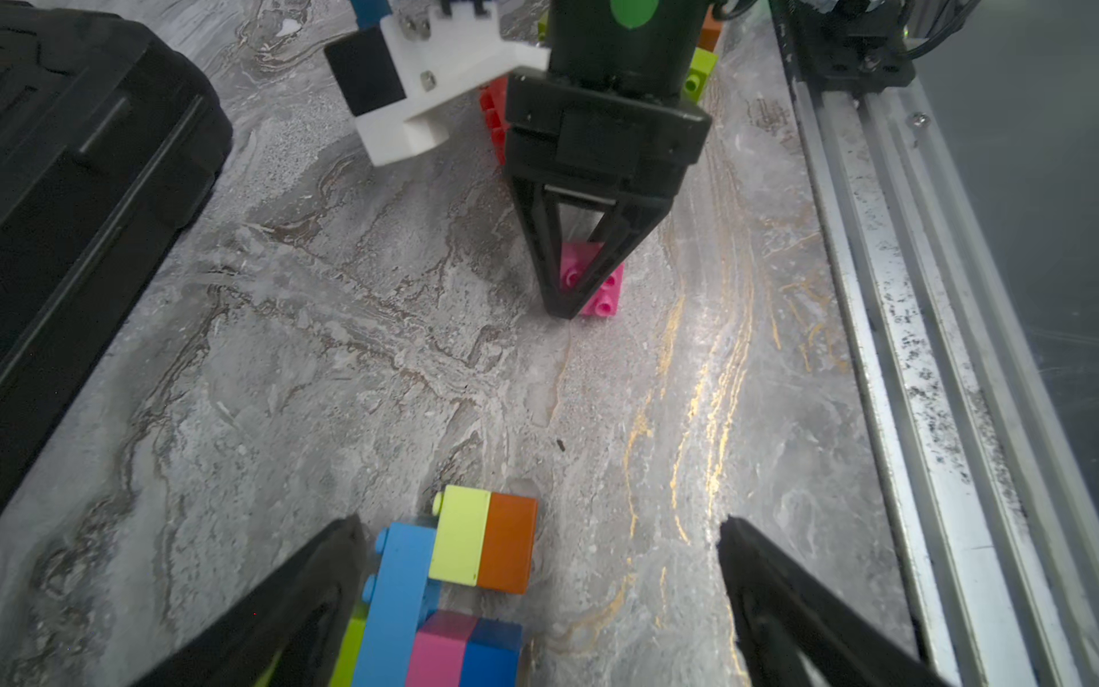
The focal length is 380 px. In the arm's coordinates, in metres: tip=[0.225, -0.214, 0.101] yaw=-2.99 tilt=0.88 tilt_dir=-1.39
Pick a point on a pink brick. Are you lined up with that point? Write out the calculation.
Pink brick: pixel (444, 633)
Where the gripper would land if lowered vertically: (548, 523)
Error right in the picture ~ -0.039 m
Error up in the picture ~ -0.033 m
Picture right, in the arm's axes = (cos(yaw), sin(yaw)) = (cos(-2.99), sin(-2.99)) = (-0.989, -0.151)
Picture up, in the arm's axes = (-sin(yaw), cos(yaw)) = (0.151, -0.989)
Move = error right * picture right + error up * picture up = -0.039 * (-0.989, -0.151) + (-0.033) * (0.151, -0.989) = (0.034, 0.039) m
Goal = tip + move = (0.225, -0.214) + (0.034, 0.039) = (0.259, -0.175) m
Distance to move = sqrt(0.034**2 + 0.039**2) = 0.052 m
Lined up (within 0.02 m)? 0.052 >= 0.02, so no
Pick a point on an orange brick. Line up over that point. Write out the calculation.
Orange brick: pixel (513, 511)
Where the gripper would land if lowered vertically: (548, 523)
Error right in the picture ~ -0.014 m
Error up in the picture ~ 0.006 m
Picture right, in the arm's axes = (cos(yaw), sin(yaw)) = (cos(-2.99), sin(-2.99)) = (-0.989, -0.151)
Picture up, in the arm's axes = (-sin(yaw), cos(yaw)) = (0.151, -0.989)
Move = error right * picture right + error up * picture up = -0.014 * (-0.989, -0.151) + 0.006 * (0.151, -0.989) = (0.015, -0.004) m
Goal = tip + move = (0.225, -0.214) + (0.015, -0.004) = (0.240, -0.218) m
Distance to move = sqrt(0.015**2 + (-0.004)**2) = 0.016 m
Lined up before moving (within 0.02 m)? 0.016 < 0.02, so yes
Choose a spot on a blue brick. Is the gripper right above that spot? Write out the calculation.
Blue brick: pixel (490, 664)
Where the gripper would land if lowered vertically: (548, 523)
Error right in the picture ~ -0.021 m
Error up in the picture ~ -0.041 m
Picture right, in the arm's axes = (cos(yaw), sin(yaw)) = (cos(-2.99), sin(-2.99)) = (-0.989, -0.151)
Picture up, in the arm's axes = (-sin(yaw), cos(yaw)) = (0.151, -0.989)
Move = error right * picture right + error up * picture up = -0.021 * (-0.989, -0.151) + (-0.041) * (0.151, -0.989) = (0.015, 0.044) m
Goal = tip + move = (0.225, -0.214) + (0.015, 0.044) = (0.240, -0.170) m
Distance to move = sqrt(0.015**2 + 0.044**2) = 0.046 m
Lined up (within 0.02 m)? 0.046 >= 0.02, so no
